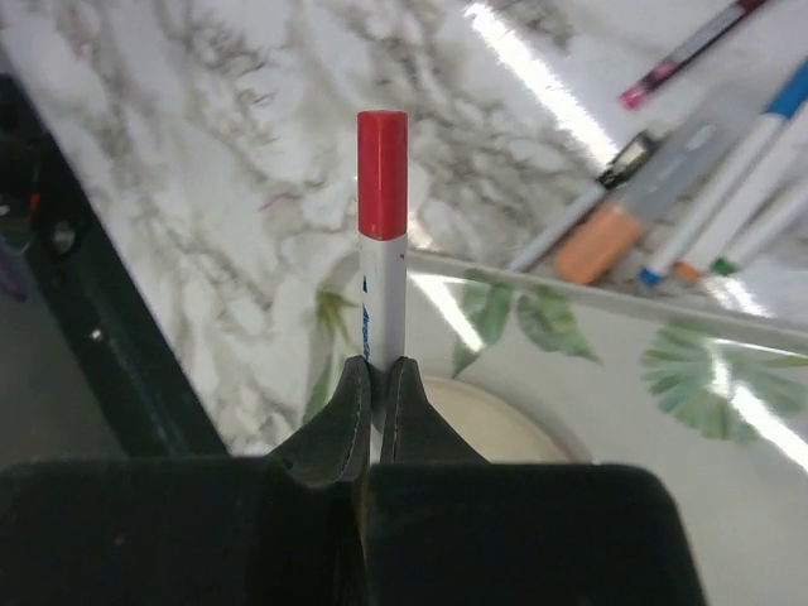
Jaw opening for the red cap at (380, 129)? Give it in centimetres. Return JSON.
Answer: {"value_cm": 1.2}
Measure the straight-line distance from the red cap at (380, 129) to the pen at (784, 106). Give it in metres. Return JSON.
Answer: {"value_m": 0.213}
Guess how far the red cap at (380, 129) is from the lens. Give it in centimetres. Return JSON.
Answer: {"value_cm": 11.4}
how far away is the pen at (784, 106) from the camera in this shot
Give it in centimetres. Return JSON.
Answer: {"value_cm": 22.2}
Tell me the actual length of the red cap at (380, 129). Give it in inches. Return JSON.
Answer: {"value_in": 1.2}
